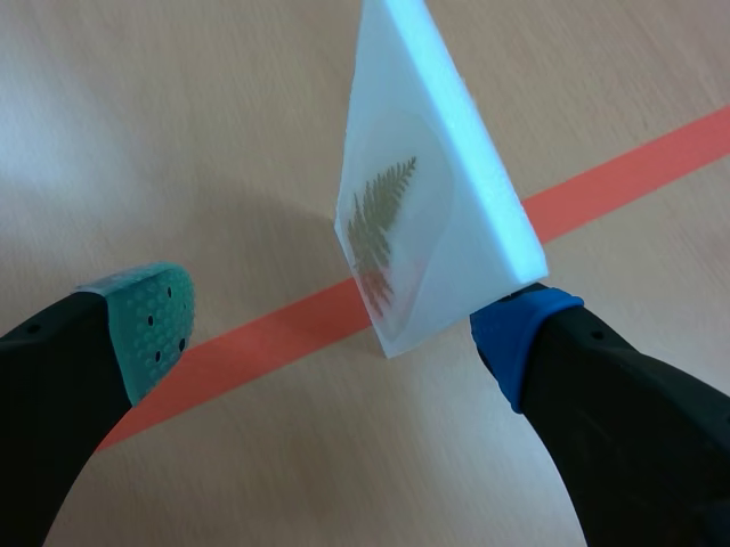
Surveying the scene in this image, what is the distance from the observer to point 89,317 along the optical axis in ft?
0.292

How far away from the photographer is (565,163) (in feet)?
0.609

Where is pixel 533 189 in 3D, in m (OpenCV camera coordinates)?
(0.066, -0.033, 0.182)

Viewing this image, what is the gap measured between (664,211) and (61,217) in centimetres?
24.2

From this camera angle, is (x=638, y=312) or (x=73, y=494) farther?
(x=638, y=312)

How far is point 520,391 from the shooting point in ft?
0.350

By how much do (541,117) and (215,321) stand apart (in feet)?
0.518

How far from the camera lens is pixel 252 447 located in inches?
6.05

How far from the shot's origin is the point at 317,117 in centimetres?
18.7

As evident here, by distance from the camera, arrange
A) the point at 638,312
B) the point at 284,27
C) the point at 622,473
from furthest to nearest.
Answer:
the point at 284,27 > the point at 638,312 > the point at 622,473

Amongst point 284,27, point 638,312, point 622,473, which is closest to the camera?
point 622,473

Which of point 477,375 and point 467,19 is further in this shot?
point 467,19

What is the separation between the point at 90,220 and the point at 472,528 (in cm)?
18.1

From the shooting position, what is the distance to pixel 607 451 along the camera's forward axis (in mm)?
78

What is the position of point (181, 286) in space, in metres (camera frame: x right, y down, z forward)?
(-0.052, 0.004, 0.123)

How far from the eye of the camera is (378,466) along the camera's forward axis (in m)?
0.154

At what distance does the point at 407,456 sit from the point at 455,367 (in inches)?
1.39

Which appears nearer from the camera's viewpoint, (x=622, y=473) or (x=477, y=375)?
(x=622, y=473)

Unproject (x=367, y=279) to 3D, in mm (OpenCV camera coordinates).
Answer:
(-1, 3, 145)

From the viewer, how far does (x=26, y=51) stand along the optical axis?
7.53 inches

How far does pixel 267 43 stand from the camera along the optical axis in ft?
0.644

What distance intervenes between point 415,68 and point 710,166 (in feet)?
0.607

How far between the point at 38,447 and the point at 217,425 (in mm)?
81
